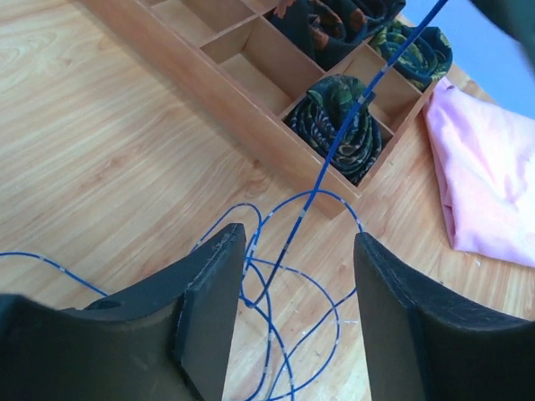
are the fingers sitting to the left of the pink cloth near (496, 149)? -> Yes.
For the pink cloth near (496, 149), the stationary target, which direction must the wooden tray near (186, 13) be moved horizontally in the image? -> right
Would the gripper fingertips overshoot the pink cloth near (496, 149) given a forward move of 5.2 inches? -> No.
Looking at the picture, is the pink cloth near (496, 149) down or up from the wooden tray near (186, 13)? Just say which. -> down
